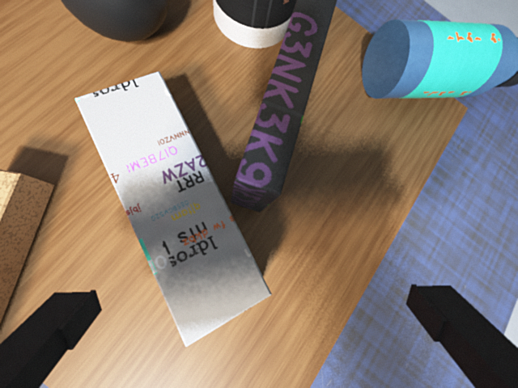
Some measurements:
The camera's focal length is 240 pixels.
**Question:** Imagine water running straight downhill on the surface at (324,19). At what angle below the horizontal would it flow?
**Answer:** 0 deg

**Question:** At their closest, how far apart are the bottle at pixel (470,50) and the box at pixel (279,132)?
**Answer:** 3.6 cm

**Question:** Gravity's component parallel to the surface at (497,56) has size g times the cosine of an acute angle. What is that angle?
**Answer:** 59 deg

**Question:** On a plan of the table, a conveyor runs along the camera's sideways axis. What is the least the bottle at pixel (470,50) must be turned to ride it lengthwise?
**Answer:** 7 deg

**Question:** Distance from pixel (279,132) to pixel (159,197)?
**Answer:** 5.8 cm

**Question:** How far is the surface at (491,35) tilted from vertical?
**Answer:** 89 deg

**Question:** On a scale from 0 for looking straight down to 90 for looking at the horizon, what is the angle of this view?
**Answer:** 15 deg

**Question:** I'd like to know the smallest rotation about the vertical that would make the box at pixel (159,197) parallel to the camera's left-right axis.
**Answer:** 62 deg

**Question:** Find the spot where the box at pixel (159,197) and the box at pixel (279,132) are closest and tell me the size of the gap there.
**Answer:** 0.5 cm

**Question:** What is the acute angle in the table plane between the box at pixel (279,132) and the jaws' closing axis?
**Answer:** 72 deg

